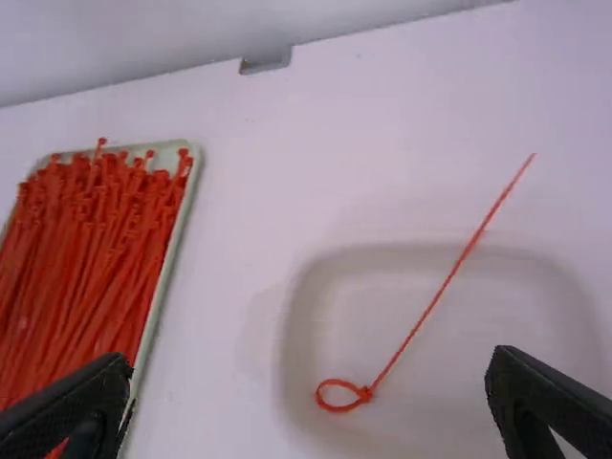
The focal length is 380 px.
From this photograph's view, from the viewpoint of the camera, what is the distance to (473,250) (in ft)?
0.784

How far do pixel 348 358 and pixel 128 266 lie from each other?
0.222 metres

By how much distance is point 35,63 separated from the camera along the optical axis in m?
0.526

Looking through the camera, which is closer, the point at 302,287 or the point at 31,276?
the point at 302,287

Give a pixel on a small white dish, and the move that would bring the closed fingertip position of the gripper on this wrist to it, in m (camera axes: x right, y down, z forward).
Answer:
[297, 316], offset (-0.007, 0.022, 0.166)

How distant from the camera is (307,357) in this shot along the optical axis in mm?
263

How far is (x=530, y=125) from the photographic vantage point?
289 millimetres

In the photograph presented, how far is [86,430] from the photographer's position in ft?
0.268

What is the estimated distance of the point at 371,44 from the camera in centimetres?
38.2

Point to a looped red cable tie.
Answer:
(366, 393)

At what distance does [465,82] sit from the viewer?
325 millimetres

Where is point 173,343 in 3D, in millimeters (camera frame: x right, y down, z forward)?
(-114, 94, 318)

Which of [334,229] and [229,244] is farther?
[229,244]

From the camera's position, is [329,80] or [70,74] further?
[70,74]

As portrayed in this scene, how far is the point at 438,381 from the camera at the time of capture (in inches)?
9.34

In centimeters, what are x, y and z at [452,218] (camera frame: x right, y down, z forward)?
(10.9, -1.2, 28.0)

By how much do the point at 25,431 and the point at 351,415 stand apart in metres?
0.217

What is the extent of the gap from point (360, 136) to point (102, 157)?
30.2cm
